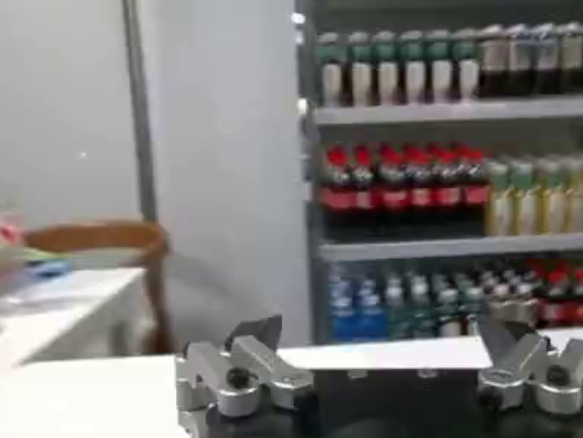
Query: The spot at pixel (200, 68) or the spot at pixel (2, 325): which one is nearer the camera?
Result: the spot at pixel (2, 325)
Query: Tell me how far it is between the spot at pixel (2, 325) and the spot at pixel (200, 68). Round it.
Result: about 128cm
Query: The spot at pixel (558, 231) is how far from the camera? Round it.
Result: about 124cm
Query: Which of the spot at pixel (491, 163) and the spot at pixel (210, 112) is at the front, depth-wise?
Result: the spot at pixel (491, 163)
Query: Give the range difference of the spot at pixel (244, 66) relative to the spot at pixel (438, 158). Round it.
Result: about 49cm
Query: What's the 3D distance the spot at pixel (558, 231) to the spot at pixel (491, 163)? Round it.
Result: about 26cm
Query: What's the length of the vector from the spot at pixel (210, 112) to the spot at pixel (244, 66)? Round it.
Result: about 21cm
